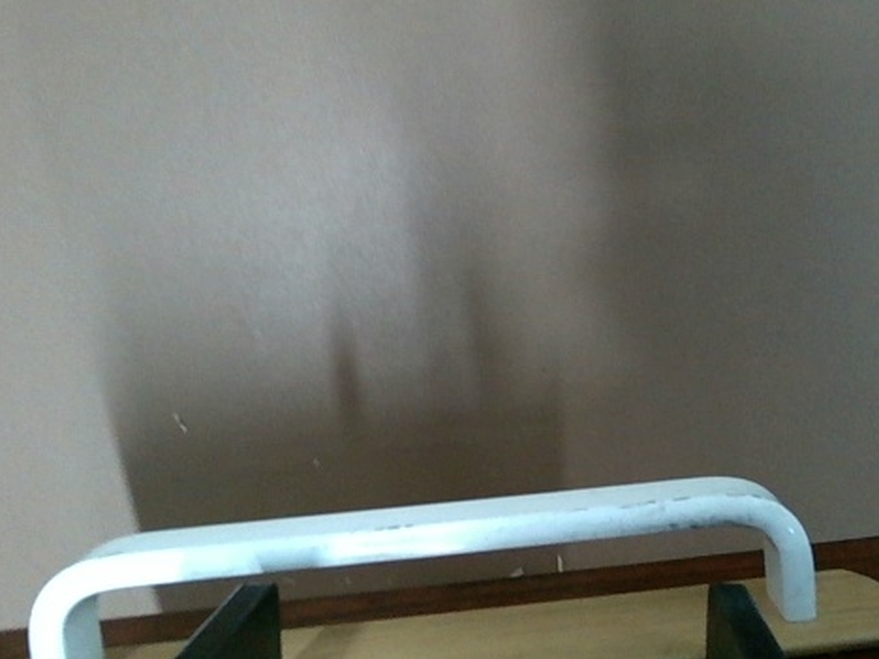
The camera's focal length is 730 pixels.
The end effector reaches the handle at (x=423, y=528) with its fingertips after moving 1.4 centimeters left, 2.2 centimeters up and 1.2 centimeters back.
